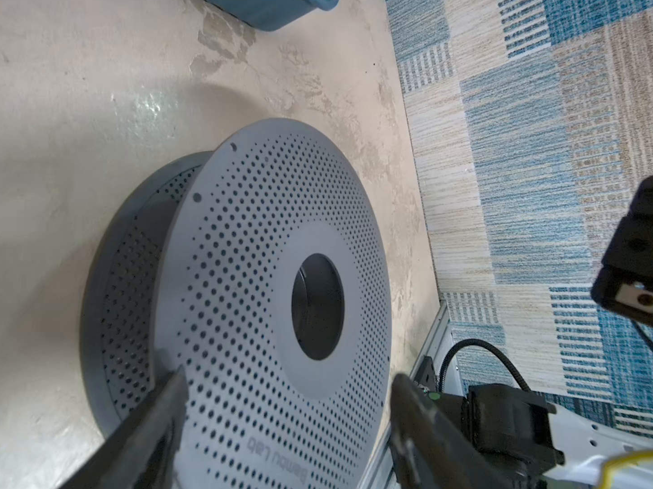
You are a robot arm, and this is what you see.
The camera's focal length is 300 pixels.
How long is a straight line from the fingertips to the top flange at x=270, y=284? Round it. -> ~0.05m
